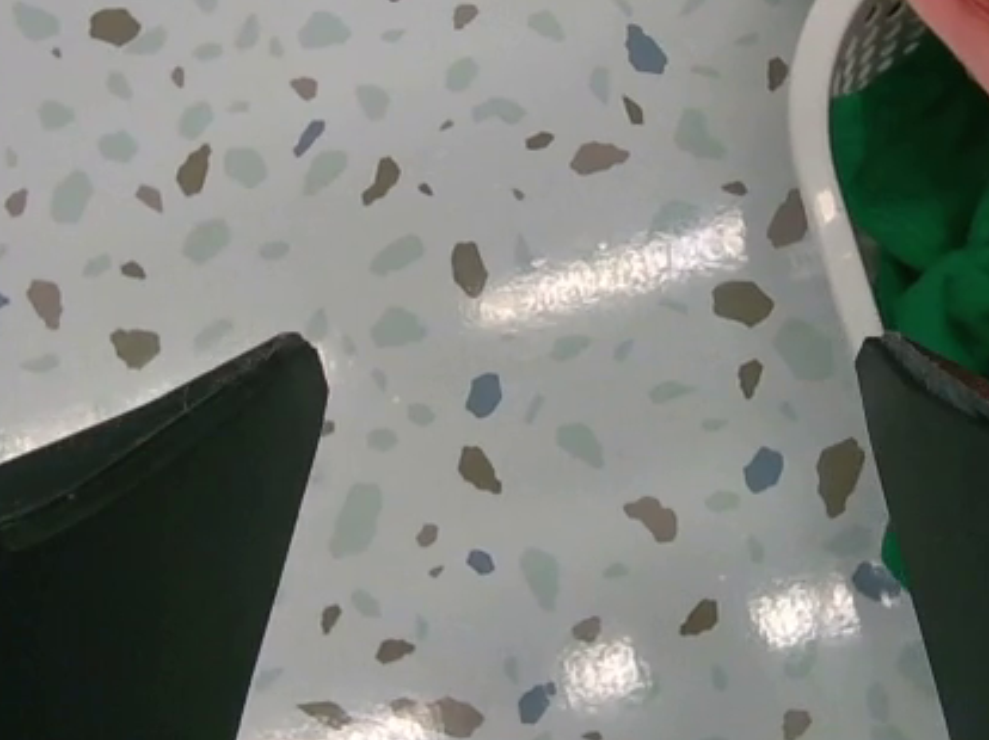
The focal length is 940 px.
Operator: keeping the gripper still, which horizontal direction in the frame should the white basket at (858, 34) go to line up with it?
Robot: Left.
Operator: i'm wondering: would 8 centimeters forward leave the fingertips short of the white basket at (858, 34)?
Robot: Yes.
